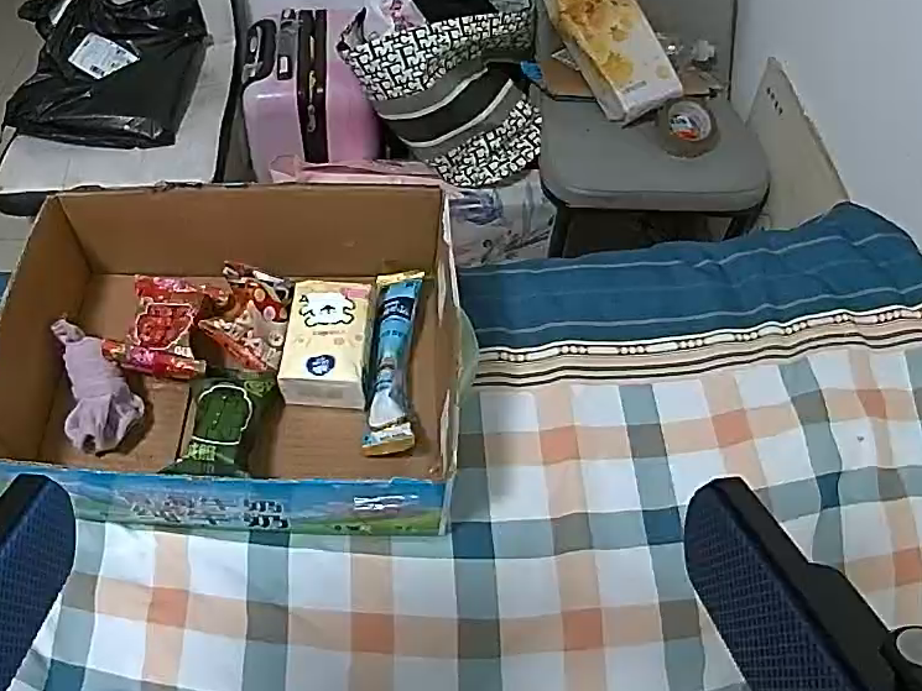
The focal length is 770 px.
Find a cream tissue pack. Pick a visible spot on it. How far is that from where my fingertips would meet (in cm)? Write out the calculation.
Where the fingertips would meet: pixel (383, 475), depth ≈ 12.9 cm
Cream tissue pack: pixel (328, 344), depth ≈ 56.8 cm
Ahead = object depth − fingertip depth = 56.8 − 12.9 = 43.9 cm
Right of the fingertips ≈ -3.7 cm
Down from the fingertips ≈ 2.2 cm
Total distance = √(ahead² + right² + down²) = √(43.9² + (-3.7)² + 2.2²) = 44.1 cm
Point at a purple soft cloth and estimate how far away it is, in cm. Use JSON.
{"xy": [99, 393], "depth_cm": 55.1}
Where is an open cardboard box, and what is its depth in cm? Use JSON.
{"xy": [12, 350], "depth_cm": 53.5}
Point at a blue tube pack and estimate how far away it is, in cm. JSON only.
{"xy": [392, 362], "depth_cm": 57.8}
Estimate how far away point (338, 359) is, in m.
0.562
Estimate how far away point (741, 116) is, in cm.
130.9
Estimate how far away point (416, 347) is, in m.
0.621
